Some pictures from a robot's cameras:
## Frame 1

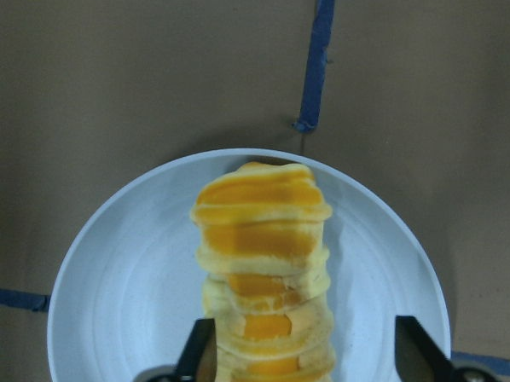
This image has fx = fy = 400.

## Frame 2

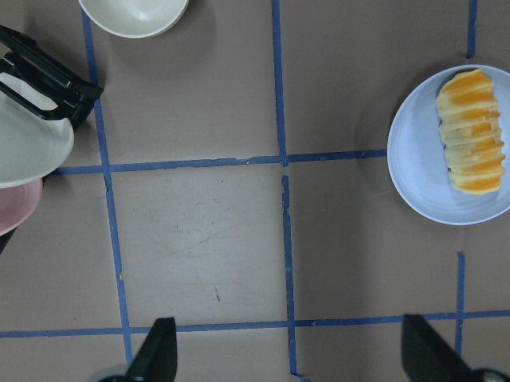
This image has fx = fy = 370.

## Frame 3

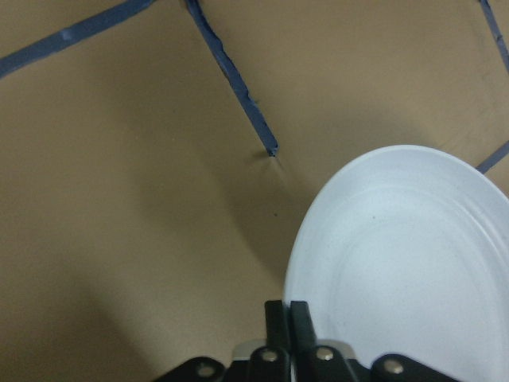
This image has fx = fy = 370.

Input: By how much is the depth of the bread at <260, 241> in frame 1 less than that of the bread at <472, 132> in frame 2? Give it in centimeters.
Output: 26.5
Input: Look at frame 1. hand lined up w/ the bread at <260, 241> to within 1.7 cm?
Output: No
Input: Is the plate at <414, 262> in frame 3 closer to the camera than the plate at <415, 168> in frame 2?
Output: Yes
